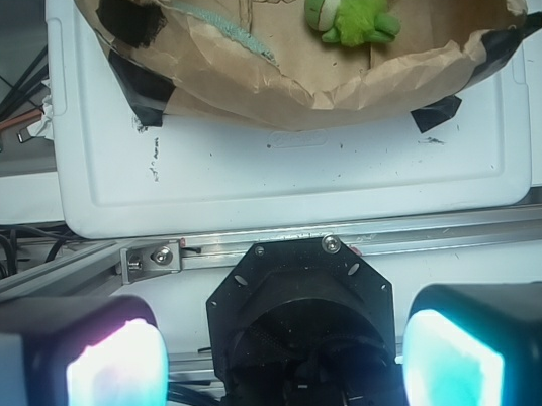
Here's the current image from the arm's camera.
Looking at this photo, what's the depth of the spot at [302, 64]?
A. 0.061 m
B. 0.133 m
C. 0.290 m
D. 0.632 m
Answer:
C.
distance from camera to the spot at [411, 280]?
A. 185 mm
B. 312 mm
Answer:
B.
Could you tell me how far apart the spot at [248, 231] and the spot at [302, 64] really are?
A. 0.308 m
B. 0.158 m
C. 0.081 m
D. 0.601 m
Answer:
B.
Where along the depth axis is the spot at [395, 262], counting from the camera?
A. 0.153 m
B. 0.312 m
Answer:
B.
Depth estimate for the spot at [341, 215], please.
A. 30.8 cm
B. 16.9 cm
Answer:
A.
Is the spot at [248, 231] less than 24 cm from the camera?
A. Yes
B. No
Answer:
B.
